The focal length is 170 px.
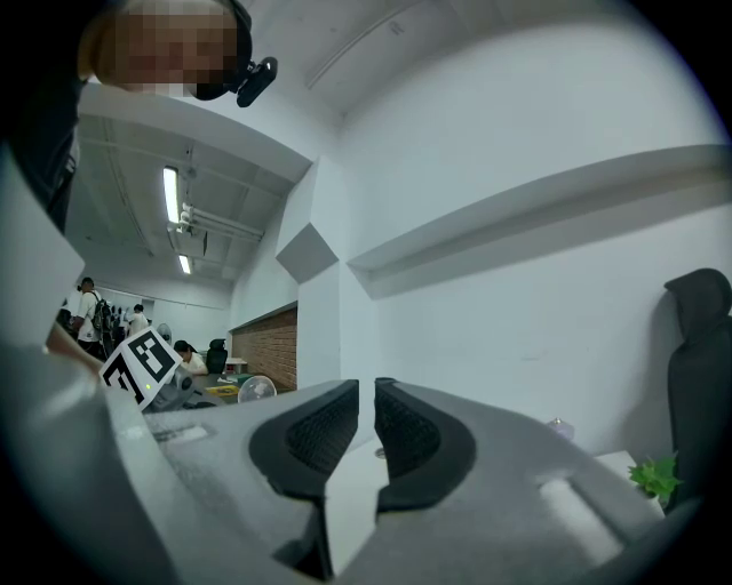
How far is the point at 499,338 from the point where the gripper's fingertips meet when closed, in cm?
54.1

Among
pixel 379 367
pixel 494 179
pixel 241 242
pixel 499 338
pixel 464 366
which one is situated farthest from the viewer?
pixel 241 242

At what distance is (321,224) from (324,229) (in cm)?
2.3

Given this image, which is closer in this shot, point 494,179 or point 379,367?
point 494,179

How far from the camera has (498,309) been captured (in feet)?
1.503

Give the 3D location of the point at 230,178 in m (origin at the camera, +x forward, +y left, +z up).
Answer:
(1.724, 1.823, 1.512)

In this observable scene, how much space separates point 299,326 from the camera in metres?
0.905

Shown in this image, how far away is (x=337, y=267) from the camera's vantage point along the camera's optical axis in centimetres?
73.4

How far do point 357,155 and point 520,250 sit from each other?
98.5cm

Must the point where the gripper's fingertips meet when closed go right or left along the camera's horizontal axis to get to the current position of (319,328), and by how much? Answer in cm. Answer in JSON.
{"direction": "left", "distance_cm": 20.0}

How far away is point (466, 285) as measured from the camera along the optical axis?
54.2cm

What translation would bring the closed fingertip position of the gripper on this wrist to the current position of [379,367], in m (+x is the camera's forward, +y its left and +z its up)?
(0.610, -0.067, -0.286)

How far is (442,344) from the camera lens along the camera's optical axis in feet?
1.839

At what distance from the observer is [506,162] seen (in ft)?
1.123

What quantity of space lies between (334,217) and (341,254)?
7.48 inches

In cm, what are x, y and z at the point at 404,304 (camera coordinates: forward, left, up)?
(69.5, -16.0, -5.8)

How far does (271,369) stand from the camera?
163.4cm

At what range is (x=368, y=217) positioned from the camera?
2.294ft

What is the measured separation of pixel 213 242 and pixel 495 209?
4645 mm

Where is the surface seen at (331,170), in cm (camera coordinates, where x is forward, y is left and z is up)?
(84.8, 19.3, 67.7)

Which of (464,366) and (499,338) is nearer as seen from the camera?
(499,338)

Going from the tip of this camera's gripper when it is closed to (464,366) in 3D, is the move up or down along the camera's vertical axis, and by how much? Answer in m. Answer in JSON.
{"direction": "down", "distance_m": 0.196}

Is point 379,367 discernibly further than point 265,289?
No

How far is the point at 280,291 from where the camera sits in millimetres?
1414

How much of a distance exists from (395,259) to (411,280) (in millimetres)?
122

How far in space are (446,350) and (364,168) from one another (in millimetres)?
937

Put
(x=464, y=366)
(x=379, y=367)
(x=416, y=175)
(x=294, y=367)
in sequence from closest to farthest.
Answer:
(x=464, y=366) → (x=416, y=175) → (x=379, y=367) → (x=294, y=367)
